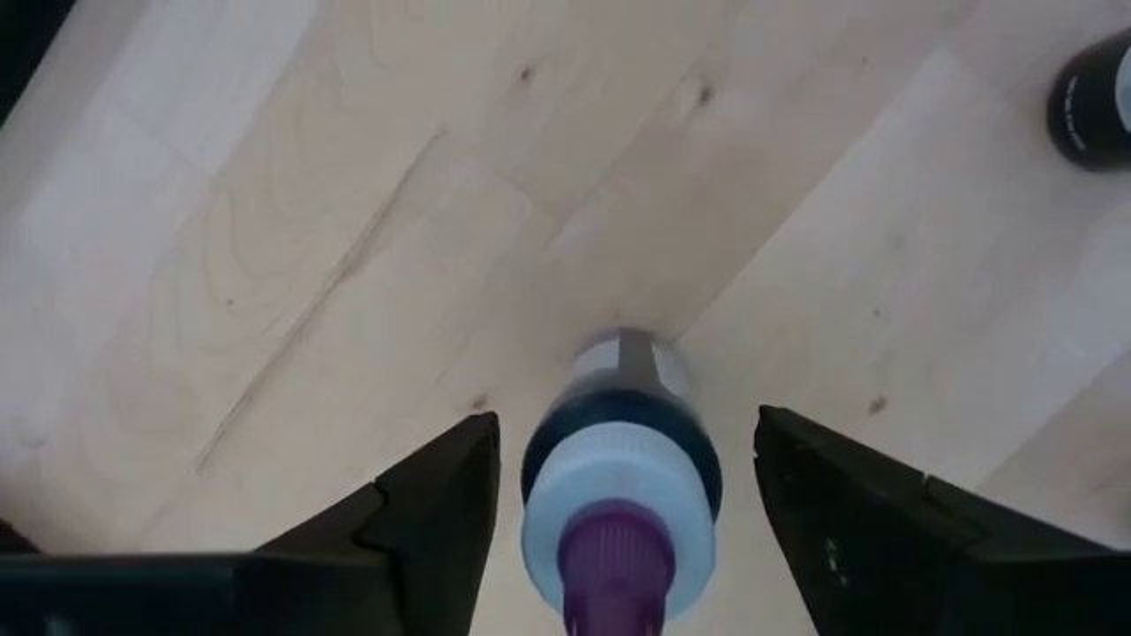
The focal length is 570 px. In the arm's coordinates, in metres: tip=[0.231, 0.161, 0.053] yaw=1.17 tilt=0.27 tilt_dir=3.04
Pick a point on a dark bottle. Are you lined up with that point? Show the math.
Dark bottle: at (1089, 99)
Where the gripper would land: (623, 424)
Gap right in the image ≈ 0.111 m
Gap up in the image ≈ 0.069 m
Image right, in the arm's axes = (cos(yaw), sin(yaw)) = (cos(1.17), sin(1.17)) = (0.390, 0.921)
Image up, in the arm's axes = (-sin(yaw), cos(yaw)) = (-0.921, 0.390)
Move = gap right × image right + gap up × image up = 0.111 × (0.390, 0.921) + 0.069 × (-0.921, 0.390) = (-0.020, 0.129) m
New position = tip + move = (0.231, 0.161) + (-0.020, 0.129) = (0.211, 0.290) m
Length of the move = √((-0.020)² + 0.129²) = 0.131 m
Lined up (within 0.02 m)? 0.131 ≥ 0.02, so no
